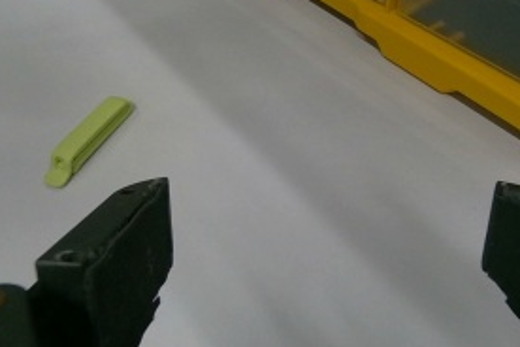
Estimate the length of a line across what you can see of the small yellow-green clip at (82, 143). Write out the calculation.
True size ≈ 6.4 cm
Edges: (45, 181), (125, 101)
Size in the image = √((125 - 45)² + (181 - 101)²) = 113 px
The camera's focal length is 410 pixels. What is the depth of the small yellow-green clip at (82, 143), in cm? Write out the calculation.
Depth = focal length · true size / size in the image = 410 · 6.4 / 113 = 23.2 cm
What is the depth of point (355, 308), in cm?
17.5
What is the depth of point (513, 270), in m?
0.088
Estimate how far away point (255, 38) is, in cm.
29.9
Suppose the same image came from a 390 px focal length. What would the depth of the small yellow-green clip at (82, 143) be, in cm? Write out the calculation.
Depth = focal length · true size / size in the image = 390 · 6.4 / 113 = 22.1 cm
